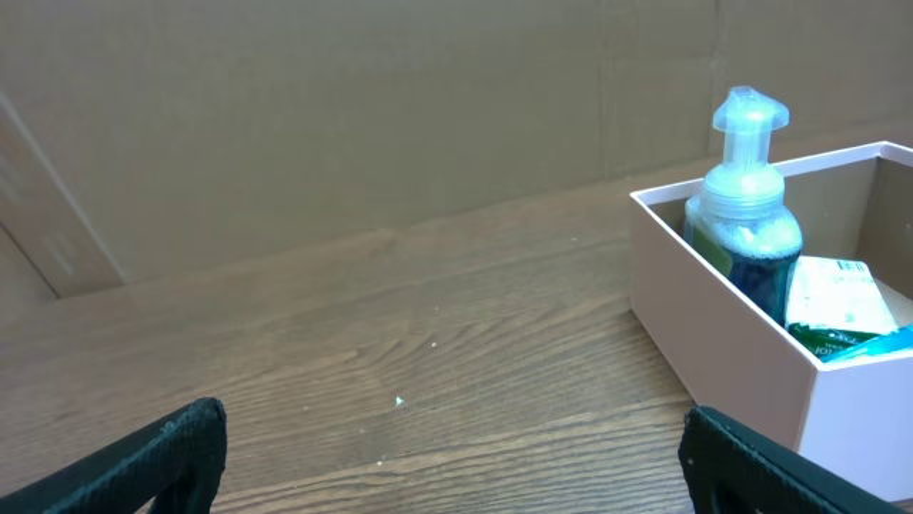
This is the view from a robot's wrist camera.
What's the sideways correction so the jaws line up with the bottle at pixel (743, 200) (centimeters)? right 16.1
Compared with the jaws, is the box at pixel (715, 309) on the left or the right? right
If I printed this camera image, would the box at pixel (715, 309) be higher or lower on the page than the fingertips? higher
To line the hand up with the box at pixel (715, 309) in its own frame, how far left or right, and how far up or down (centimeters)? right 13.6, then down 5.9
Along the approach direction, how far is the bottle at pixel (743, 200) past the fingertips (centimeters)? 17.7
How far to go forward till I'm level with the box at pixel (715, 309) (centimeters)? 13.6
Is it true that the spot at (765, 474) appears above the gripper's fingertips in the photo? no
